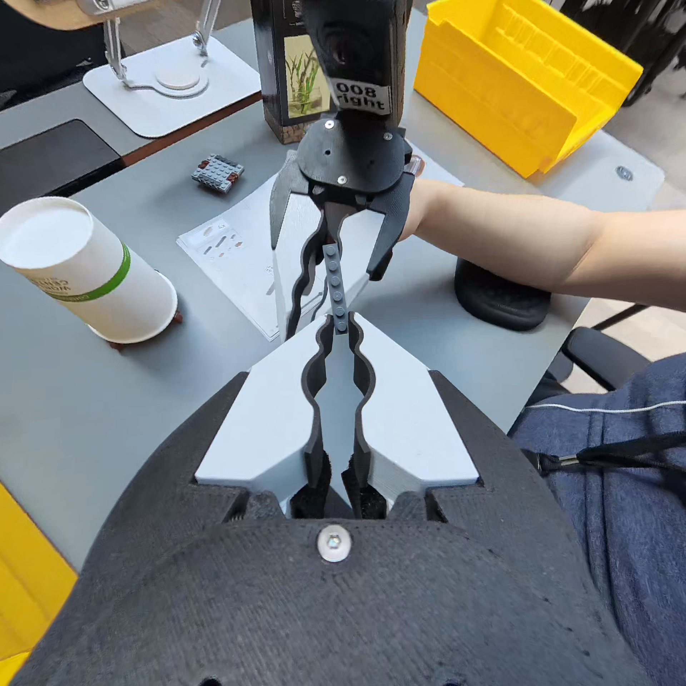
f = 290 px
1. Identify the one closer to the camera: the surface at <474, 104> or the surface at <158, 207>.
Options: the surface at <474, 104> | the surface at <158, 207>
the surface at <158, 207>
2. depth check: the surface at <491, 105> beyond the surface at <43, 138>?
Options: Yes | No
Yes
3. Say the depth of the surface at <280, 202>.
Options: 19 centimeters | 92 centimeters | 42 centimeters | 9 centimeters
19 centimeters
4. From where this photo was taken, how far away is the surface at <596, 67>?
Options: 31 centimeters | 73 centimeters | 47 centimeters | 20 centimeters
47 centimeters
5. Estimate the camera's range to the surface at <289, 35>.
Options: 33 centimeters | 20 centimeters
33 centimeters
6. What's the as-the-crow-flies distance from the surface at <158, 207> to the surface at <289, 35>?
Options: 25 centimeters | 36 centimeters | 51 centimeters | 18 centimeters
25 centimeters
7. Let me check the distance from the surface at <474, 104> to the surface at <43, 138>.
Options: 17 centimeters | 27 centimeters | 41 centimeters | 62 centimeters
62 centimeters
